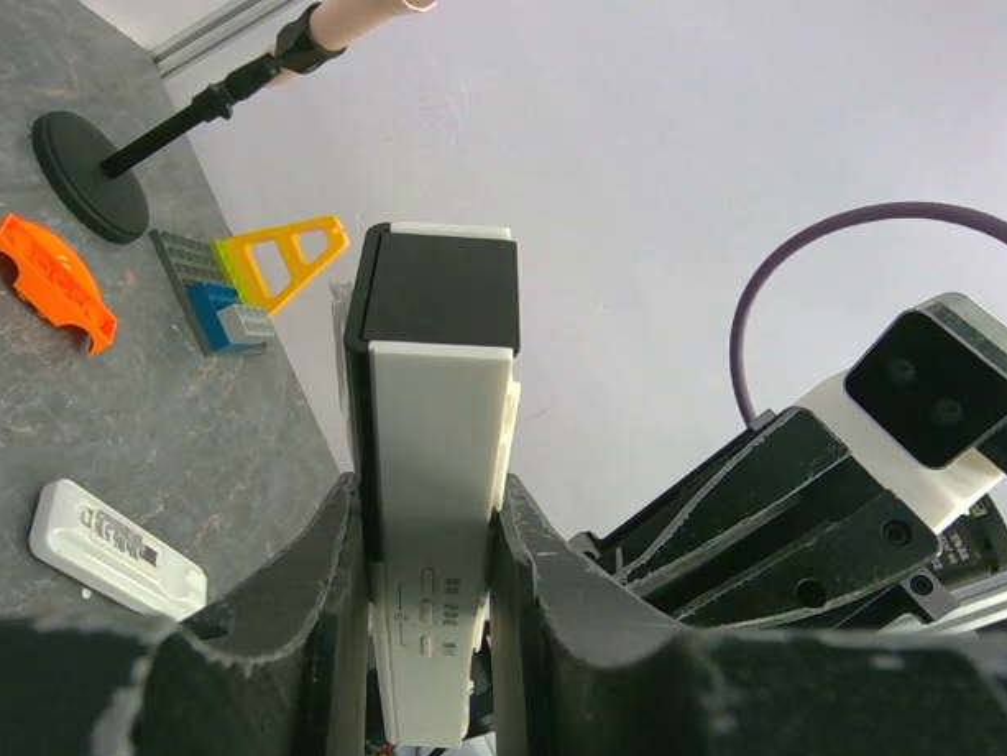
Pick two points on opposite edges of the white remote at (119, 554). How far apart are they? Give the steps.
Actual size ≈ 4.3 cm
Endpoints: (97, 591), (137, 525)
Size in the image = √((137 - 97)² + (591 - 525)²) = 77 px
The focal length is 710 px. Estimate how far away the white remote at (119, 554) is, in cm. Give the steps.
Distance = focal length × actual size / size in the image = 710 × 4.3 / 77 = 39.6 cm
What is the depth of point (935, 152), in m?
0.790
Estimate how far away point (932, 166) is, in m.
0.791
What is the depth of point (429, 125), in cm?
87.9
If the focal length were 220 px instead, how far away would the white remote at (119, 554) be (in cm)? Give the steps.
Distance = focal length × actual size / size in the image = 220 × 4.3 / 77 = 12.3 cm
